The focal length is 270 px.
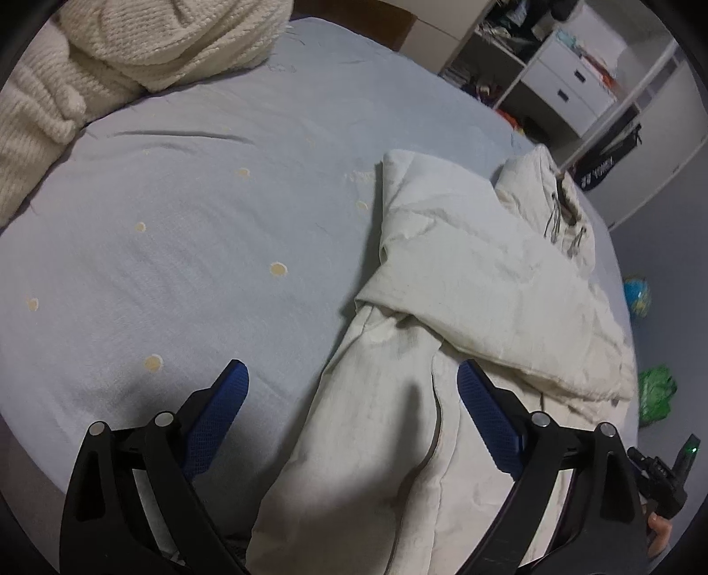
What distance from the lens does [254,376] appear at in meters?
0.153

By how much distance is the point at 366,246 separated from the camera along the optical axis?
0.779ft

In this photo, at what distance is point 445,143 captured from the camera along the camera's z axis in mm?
429

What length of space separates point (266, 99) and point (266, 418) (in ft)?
1.337

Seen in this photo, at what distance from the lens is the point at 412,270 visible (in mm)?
177

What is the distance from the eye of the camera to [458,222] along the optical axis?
0.701 ft

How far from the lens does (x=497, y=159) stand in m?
0.507

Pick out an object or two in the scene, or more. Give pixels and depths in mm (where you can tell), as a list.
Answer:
- pale blue bed sheet [176,220]: 182 mm
- cream knitted blanket [146,48]
- cream padded coat [465,274]: 183 mm

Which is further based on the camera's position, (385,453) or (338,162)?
(338,162)

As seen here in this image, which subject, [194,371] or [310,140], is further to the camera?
[310,140]

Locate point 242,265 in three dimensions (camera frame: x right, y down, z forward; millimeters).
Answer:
(-82, -18, 188)

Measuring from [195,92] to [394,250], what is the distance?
396 millimetres

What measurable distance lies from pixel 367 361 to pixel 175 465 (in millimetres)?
110

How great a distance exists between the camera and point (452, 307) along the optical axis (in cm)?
16.7

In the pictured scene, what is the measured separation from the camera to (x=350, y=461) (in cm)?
11.3

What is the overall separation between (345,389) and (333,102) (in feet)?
1.402

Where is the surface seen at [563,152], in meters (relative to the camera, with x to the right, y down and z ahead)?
(1.244, -0.814, 1.105)
